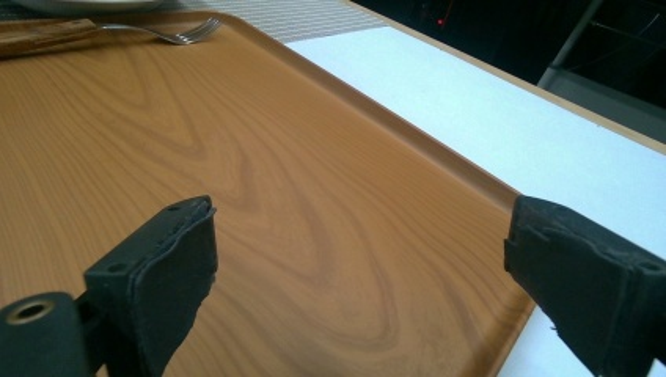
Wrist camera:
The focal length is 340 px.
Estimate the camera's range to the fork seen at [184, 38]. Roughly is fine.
31 cm.
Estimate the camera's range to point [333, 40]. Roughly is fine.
40 cm.
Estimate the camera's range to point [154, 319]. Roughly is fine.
6 cm.
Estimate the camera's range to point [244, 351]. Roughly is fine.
13 cm.
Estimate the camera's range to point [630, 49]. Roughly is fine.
136 cm.
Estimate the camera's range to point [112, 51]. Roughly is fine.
27 cm.
